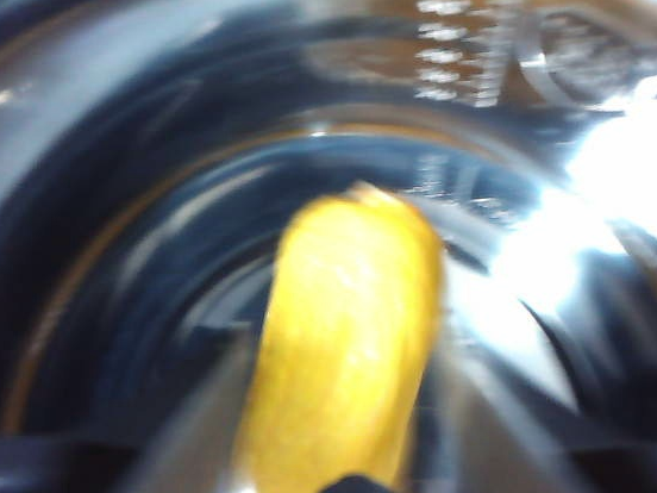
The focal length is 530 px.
farther of the yellow corn at pixel x=343, y=344 and pixel x=570, y=472: yellow corn at pixel x=343, y=344
pixel x=587, y=453 depth (from camera) (centimeters): 7.7
distance from camera to pixel x=361, y=74 (centimeters): 13.2
pixel x=125, y=236 distance from viewpoint (centimeters): 15.9
depth of pixel x=119, y=337 (centimeters): 16.6
